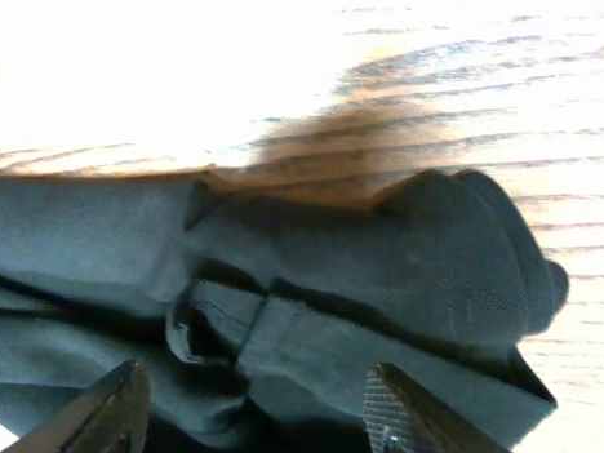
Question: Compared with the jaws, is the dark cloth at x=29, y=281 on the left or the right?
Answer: left

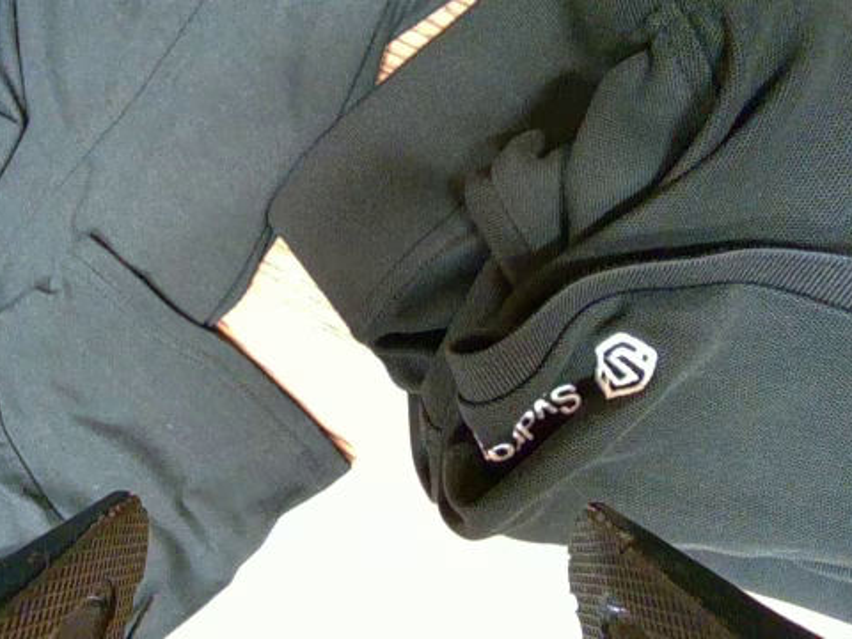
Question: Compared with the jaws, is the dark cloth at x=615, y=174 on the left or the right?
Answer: right

